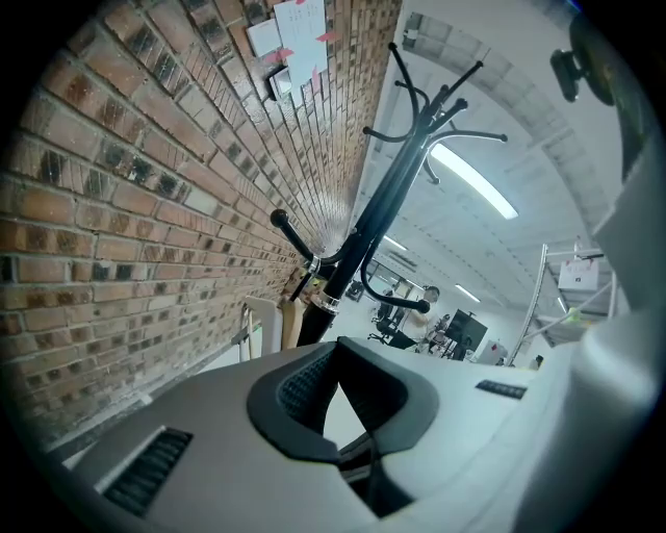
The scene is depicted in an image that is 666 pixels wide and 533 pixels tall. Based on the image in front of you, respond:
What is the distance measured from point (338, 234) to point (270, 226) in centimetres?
277.6

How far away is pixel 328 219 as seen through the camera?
6.119 feet

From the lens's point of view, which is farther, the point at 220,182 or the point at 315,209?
the point at 315,209

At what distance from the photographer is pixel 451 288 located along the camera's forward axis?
15.432 feet

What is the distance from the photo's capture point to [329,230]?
7.591 feet

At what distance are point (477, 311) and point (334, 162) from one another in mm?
6363

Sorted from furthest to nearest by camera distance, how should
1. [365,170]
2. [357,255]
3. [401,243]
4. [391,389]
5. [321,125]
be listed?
[401,243], [365,170], [321,125], [357,255], [391,389]

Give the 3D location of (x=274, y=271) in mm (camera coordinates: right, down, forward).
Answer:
(-471, 40, 1195)

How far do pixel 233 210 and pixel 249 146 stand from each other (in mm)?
227

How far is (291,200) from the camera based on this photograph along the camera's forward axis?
840mm

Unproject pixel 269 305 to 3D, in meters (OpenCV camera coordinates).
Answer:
(-0.090, 0.055, 0.204)

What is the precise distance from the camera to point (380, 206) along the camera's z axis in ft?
0.80

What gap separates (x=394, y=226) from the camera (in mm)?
4006

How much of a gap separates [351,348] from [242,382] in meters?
0.06

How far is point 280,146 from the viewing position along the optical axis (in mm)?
495

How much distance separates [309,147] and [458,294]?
6209 mm

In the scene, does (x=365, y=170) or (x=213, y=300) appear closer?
(x=213, y=300)

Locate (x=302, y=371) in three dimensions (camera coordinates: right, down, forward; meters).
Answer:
(-0.016, 0.054, 0.071)

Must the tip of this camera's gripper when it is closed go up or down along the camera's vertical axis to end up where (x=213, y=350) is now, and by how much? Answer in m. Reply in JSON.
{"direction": "down", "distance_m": 0.519}

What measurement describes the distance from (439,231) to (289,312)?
381.3 centimetres

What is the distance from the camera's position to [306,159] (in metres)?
0.71

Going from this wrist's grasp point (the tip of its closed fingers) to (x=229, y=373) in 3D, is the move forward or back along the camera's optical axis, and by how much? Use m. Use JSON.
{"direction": "back", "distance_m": 0.052}

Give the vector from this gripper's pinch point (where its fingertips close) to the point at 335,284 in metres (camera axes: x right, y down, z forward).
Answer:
(-0.005, -0.024, 0.137)

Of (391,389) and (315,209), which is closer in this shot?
(391,389)

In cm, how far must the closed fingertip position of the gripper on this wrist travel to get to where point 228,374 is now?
7.8

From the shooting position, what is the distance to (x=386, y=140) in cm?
29.9

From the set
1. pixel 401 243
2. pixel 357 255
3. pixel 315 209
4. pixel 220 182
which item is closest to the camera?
pixel 357 255
